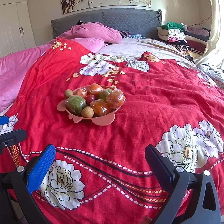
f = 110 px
Q1. How much is the distance from the pink blanket seen at [15, 67] to the pink plate seen at [101, 121]?
A1. Approx. 19.4 inches

Q2. How much is the distance from the surface at [165, 168] to the surface at [165, 120]?
A2. Approx. 6.2 inches

Q3. How much is the distance from the surface at [183, 56] to the surface at [20, 57]?
A3. Approx. 43.9 inches

Q4. How much is the distance from the surface at [180, 115] to the surface at [75, 197]?
A4. Approx. 10.1 inches

Q5. Looking at this photo, what's the depth of the pink blanket seen at [15, 67]?
A5. Approx. 13.5 inches

Q6. I want to know how far the surface at [75, 197] is from the camera.
A6. Approx. 5.0 inches

Q7. how about the pink plate seen at [101, 121], is it farther than 20 inches from the camera
A7. No

